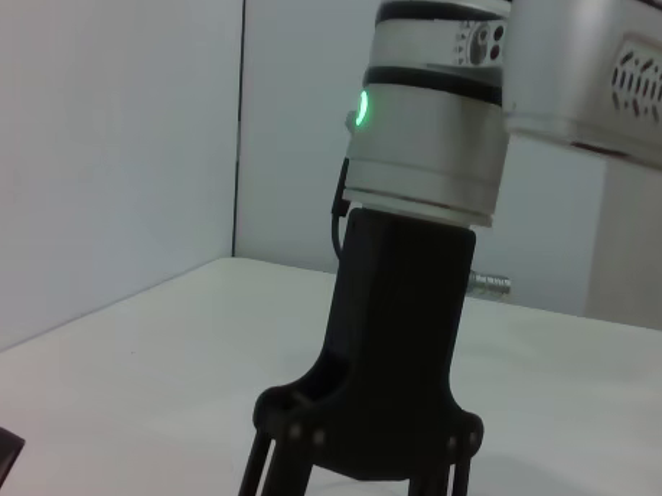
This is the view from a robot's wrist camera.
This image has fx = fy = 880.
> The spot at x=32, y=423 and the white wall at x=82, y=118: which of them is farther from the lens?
It would be the white wall at x=82, y=118.
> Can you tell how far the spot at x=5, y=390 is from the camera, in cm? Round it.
It's 59 cm away.
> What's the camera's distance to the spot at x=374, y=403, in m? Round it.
Around 0.30 m.
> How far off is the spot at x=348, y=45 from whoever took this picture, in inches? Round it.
About 35 in.
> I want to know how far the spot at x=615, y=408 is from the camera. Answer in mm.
It's 642 mm away.
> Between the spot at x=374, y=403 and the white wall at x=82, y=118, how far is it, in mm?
Best guess: 464 mm.
